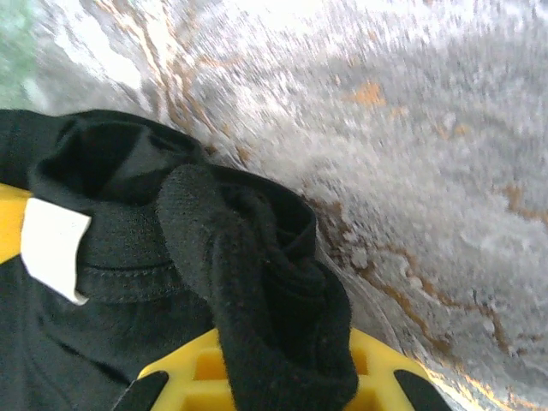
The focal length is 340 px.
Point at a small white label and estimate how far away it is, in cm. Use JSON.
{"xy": [54, 229], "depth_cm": 9.9}
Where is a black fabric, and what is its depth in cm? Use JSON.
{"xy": [208, 253], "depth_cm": 6.5}
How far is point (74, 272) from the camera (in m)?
0.096
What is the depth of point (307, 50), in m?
0.107
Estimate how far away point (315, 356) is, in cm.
6.9
